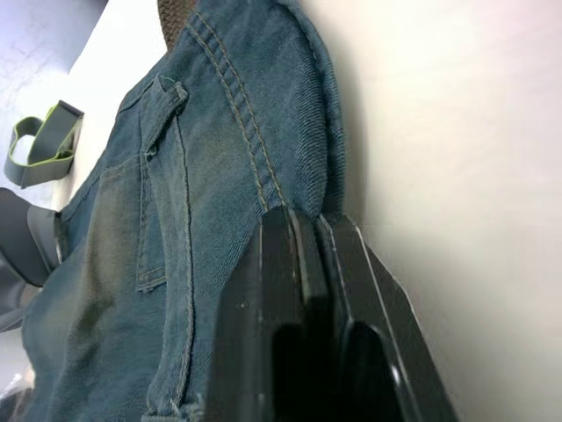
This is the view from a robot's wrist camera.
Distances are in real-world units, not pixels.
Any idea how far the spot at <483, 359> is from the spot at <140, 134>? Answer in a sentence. In the real scene, the spot at <483, 359> and the spot at <140, 134> are separated by 20.8 cm, point to point.
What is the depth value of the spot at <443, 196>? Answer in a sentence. The spot at <443, 196> has a depth from the camera of 8.9 cm.
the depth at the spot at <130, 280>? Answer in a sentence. The distance between the lens and the spot at <130, 280> is 17.8 cm.
